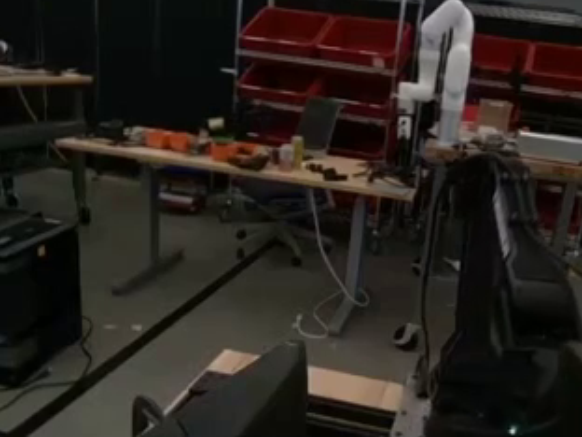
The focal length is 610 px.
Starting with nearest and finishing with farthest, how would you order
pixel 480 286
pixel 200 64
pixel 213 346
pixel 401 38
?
pixel 480 286 < pixel 213 346 < pixel 401 38 < pixel 200 64

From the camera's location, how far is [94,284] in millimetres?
3481

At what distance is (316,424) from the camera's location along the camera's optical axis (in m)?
0.831

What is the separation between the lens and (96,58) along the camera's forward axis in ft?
16.583

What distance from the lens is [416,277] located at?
3.815m

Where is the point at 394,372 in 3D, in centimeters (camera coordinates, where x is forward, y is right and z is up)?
(266.6, 47.1, -69.9)

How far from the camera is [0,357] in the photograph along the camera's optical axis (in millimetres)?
2507

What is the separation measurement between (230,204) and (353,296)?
189.6 centimetres

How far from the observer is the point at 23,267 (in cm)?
245.7

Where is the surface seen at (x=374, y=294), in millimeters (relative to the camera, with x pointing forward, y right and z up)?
(3515, 494, -446)

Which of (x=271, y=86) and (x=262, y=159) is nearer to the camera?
(x=262, y=159)

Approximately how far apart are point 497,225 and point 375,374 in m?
2.122

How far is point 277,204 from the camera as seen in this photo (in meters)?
4.089

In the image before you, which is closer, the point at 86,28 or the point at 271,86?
the point at 271,86

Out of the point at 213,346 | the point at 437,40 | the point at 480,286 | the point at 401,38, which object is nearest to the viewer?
the point at 480,286

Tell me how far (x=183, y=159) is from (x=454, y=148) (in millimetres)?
1314

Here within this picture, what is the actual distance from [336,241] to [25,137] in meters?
1.947

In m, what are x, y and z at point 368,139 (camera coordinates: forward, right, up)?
(4.027, 0.523, 0.522)

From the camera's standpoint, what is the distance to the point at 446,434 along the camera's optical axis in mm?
560

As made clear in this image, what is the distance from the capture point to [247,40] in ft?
14.616

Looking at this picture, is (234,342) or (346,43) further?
(346,43)

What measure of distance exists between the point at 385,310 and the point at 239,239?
142.2cm

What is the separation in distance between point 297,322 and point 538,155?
1.541 m
